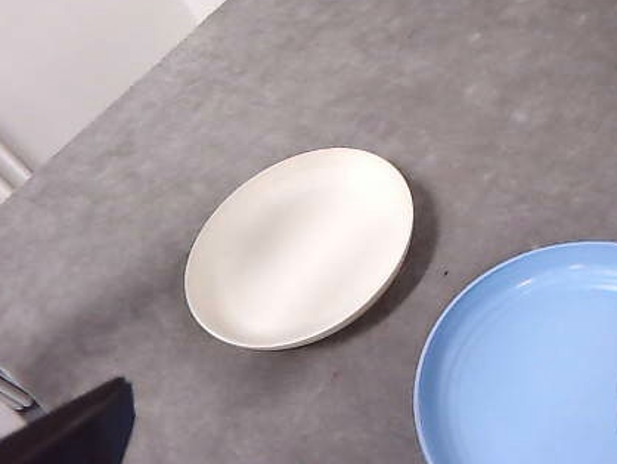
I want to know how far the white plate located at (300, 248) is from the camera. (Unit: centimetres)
56.1 cm
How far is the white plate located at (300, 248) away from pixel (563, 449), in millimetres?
270 mm
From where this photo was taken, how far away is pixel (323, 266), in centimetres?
53.5 cm
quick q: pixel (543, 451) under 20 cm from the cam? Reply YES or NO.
NO
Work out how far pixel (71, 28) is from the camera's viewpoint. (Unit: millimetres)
1421 mm
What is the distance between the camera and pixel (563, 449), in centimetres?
36.6 cm
